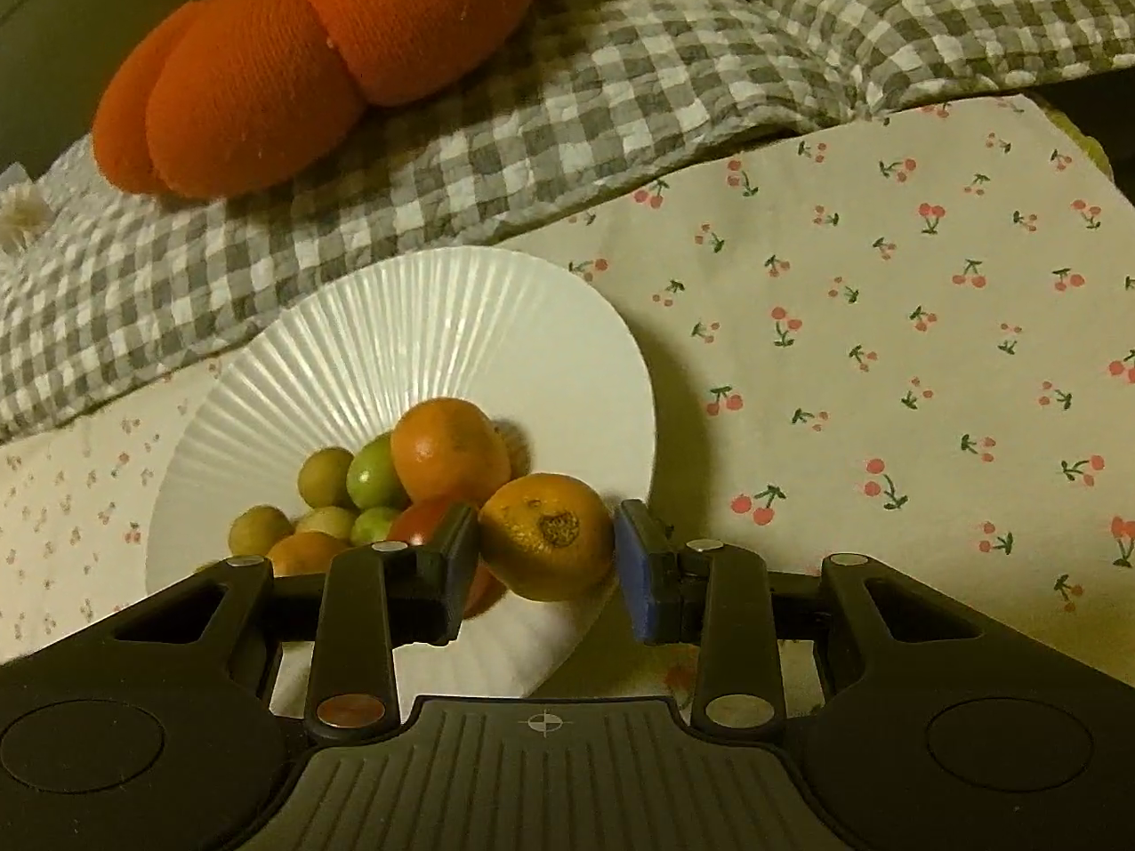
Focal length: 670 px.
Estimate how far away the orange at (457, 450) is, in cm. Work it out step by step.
Actual span: about 4.1 cm
Endpoints: (390, 450), (507, 450)
Span in pixels = 507 - 390 = 117 px
Distance from the camera = focal length * actual span / span in pixels = 670 * 4.1 / 117 = 23.5 cm
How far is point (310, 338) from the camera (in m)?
0.297
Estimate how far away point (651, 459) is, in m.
0.192
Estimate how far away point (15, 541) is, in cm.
34.3
